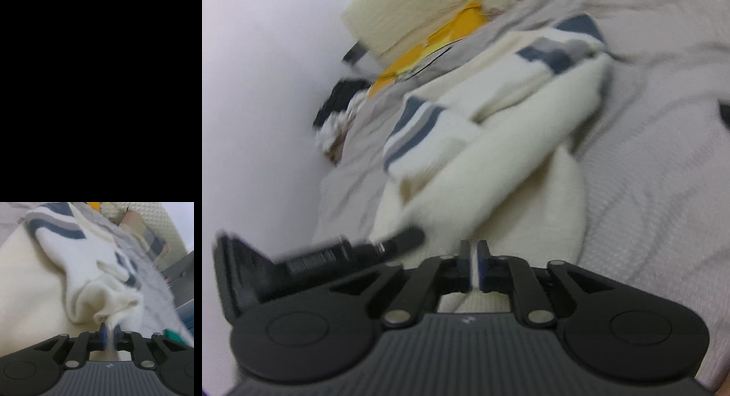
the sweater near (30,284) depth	191 mm.
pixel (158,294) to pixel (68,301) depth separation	622 mm.
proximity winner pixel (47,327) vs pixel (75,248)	Pixel (47,327).
